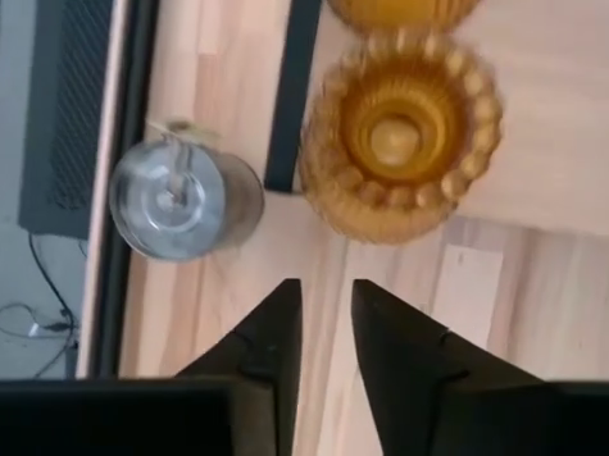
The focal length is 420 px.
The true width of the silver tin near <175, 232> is 0.071 metres.
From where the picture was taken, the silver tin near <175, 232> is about 0.257 metres away.
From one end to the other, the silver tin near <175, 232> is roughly 0.109 metres.
